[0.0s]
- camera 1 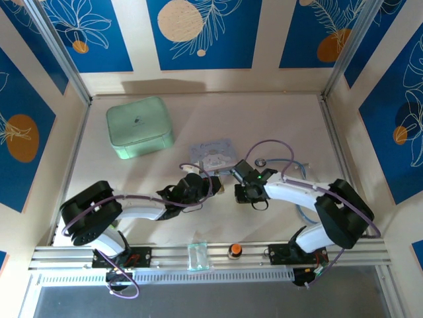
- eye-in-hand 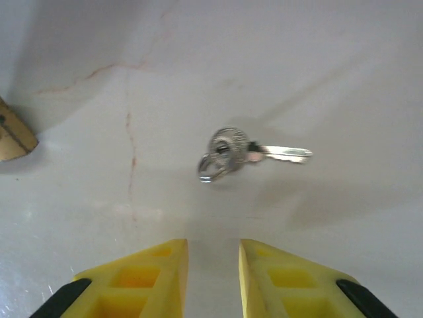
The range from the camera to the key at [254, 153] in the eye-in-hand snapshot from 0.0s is 9.1 cm.
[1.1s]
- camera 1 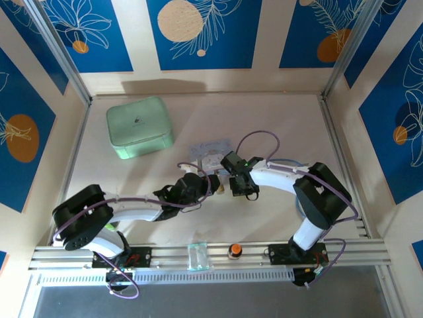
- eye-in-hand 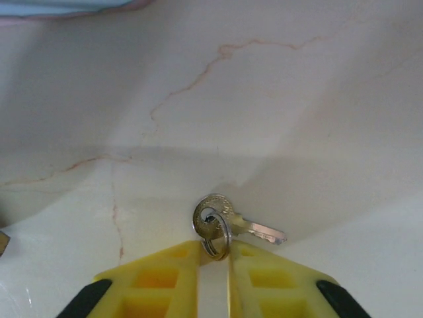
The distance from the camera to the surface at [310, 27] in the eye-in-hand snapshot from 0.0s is 8.0 cm.
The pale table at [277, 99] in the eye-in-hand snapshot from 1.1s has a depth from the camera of 8.0 cm.
